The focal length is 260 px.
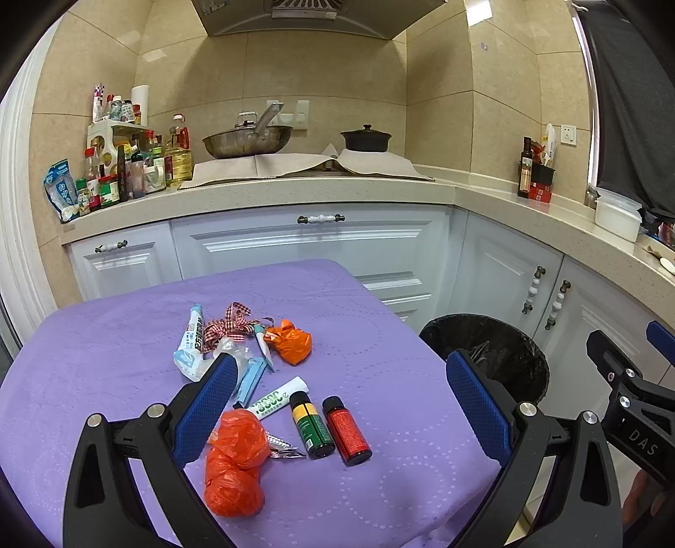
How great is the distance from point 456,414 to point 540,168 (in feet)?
3.178

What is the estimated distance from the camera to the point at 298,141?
102.0 centimetres

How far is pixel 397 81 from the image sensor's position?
97.5 cm

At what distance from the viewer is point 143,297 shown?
1.343 ft

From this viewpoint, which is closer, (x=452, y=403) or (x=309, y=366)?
(x=452, y=403)

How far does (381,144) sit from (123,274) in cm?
94.3

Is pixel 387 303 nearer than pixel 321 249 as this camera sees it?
No

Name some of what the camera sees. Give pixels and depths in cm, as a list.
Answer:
- green bottle (311, 426): 20.1 cm
- white tube (274, 398): 23.5 cm
- black pot (365, 139): 81.4 cm
- crumpled orange bag (234, 462): 14.7 cm
- wok (247, 141): 65.6 cm
- checked ribbon (230, 323): 32.4 cm

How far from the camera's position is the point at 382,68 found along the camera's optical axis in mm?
928

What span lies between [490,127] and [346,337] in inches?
35.57

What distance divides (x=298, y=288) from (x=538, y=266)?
0.501 metres

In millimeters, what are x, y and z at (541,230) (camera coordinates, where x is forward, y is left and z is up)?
(415, -421, 111)

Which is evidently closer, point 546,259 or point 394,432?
point 394,432

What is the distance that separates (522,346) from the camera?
1.451 ft

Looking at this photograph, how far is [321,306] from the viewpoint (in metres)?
0.407

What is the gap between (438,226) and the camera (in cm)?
74.8

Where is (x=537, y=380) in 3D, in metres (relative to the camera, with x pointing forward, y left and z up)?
(0.359, -0.370, -0.182)

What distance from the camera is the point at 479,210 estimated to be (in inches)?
23.88
